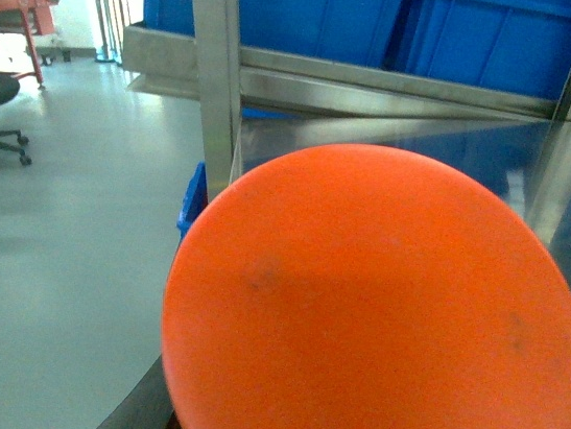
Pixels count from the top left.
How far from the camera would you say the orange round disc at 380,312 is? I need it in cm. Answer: 6.2
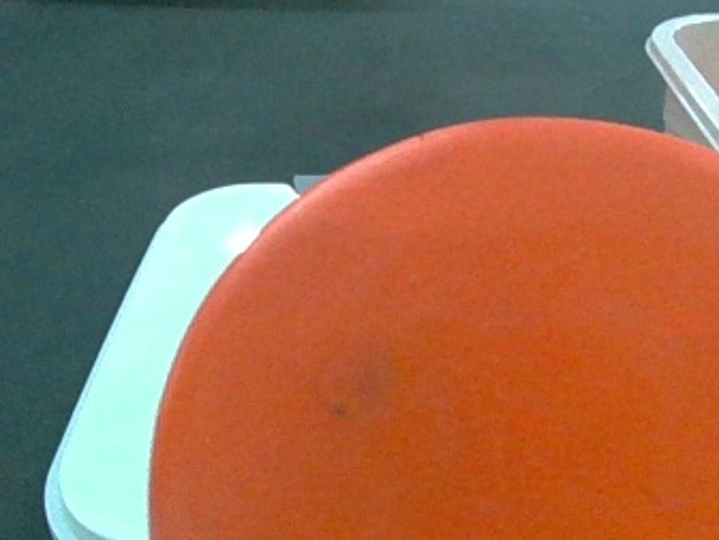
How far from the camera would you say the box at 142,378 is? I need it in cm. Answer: 44.4
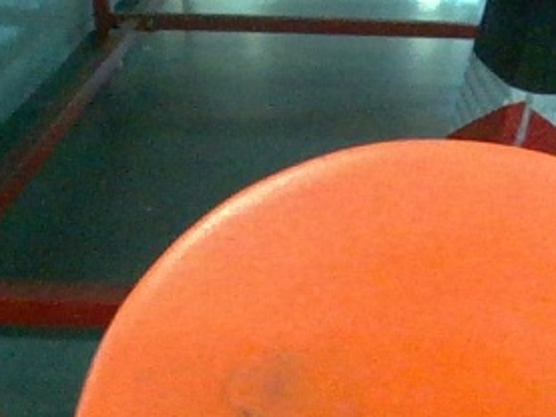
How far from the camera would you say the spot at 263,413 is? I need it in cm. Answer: 7.1
